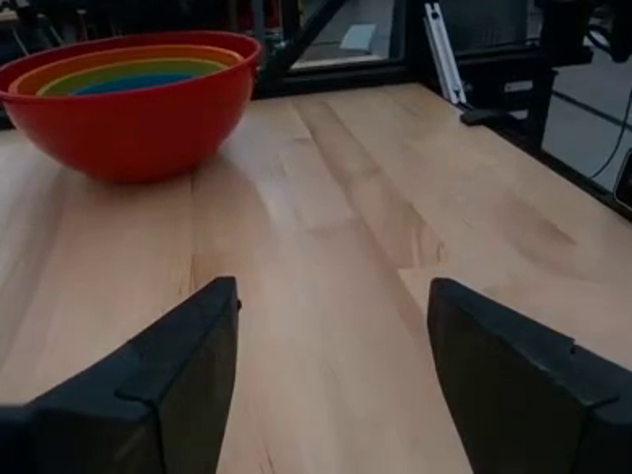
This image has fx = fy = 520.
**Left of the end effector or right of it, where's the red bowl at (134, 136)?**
left

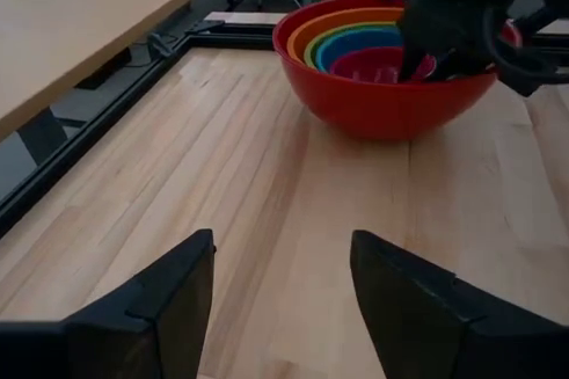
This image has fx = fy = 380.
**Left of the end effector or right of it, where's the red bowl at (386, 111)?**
right

